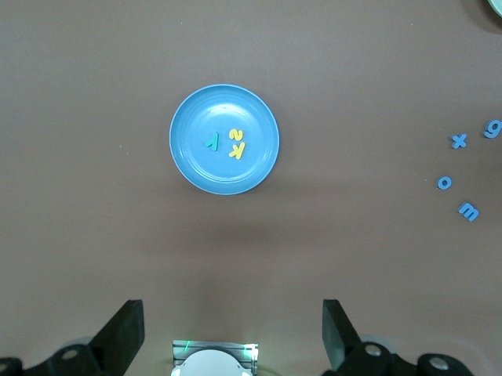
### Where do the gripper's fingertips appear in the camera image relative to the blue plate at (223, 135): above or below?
below

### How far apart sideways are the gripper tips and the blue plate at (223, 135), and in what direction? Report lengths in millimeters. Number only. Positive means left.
45

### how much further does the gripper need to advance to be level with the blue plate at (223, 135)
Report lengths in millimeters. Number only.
409

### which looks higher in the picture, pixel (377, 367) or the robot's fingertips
the robot's fingertips

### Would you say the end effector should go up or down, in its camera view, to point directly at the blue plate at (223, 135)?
up

